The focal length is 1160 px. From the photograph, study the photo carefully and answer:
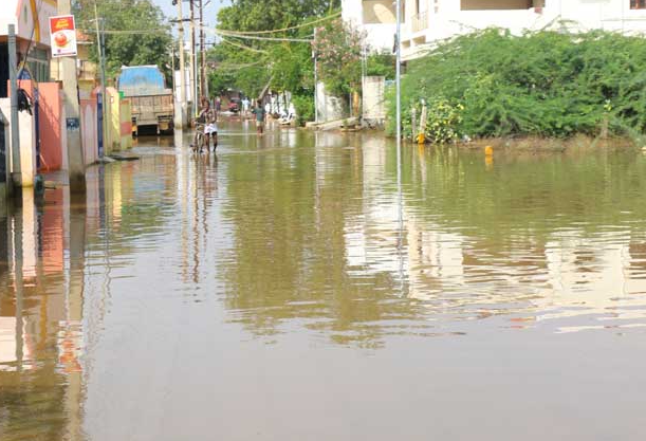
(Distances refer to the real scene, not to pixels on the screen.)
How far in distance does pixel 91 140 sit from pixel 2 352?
28116 mm

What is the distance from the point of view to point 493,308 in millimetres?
10857

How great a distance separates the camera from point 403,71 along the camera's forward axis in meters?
64.0

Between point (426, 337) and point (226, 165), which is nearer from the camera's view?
point (426, 337)

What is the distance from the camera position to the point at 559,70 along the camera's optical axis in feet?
136

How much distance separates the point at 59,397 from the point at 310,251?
24.2 feet

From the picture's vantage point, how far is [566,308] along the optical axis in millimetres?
10811

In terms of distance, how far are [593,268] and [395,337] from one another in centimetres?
431

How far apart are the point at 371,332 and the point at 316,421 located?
270 centimetres

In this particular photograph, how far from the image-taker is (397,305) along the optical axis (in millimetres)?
11137

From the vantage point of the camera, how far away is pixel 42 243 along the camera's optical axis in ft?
54.1

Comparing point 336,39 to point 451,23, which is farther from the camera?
point 336,39

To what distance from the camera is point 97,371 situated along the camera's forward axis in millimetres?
8601

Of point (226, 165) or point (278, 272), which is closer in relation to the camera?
point (278, 272)

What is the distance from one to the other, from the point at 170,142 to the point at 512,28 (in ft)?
54.4

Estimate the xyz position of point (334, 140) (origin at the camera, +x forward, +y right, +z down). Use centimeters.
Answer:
(5169, 52, -358)

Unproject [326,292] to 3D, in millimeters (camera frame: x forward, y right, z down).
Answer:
(11885, 32, 733)

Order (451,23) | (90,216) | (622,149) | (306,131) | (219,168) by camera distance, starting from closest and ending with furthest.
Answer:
1. (90,216)
2. (219,168)
3. (622,149)
4. (451,23)
5. (306,131)

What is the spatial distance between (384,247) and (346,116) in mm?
55215

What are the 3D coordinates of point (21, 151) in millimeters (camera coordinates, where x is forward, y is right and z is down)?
(25700, -6670, -1521)

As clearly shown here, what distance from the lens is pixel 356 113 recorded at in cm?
6764

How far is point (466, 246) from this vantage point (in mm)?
15122

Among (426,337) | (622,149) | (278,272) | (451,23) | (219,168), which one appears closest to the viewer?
(426,337)
